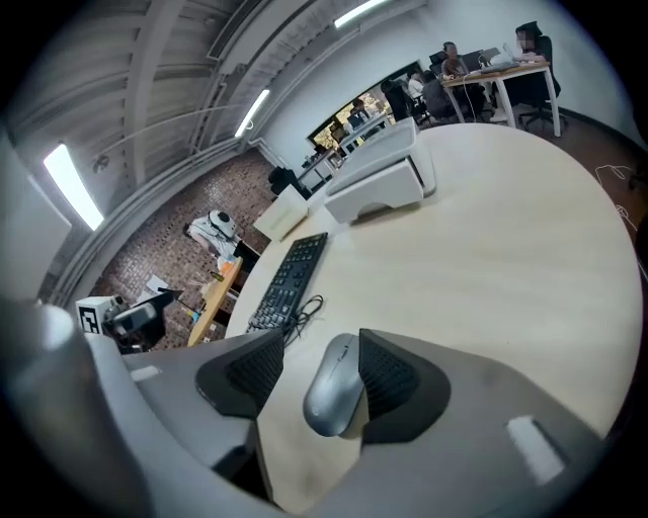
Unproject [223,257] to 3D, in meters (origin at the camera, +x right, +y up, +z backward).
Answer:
(-1.017, -0.025, -1.402)

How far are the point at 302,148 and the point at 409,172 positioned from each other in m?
4.784

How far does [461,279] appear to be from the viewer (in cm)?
11.6

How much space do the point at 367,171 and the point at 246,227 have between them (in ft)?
11.224

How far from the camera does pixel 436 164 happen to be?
23.7cm

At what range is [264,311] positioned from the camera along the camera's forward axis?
295 mm

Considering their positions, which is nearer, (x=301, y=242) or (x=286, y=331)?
(x=286, y=331)

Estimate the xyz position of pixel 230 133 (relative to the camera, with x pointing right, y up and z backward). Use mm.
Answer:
(-2270, 3003, -2810)

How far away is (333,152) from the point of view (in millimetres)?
2978

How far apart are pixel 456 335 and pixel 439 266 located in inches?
2.86

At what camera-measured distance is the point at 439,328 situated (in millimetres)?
107

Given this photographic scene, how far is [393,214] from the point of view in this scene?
0.243 metres

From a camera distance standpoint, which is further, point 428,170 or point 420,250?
point 428,170

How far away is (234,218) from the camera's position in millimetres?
2952

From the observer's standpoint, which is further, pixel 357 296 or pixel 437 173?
pixel 437 173

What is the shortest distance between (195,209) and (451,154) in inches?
138.11

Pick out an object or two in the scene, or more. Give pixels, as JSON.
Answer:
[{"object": "mouse", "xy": [329, 389]}]

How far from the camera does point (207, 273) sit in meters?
2.275
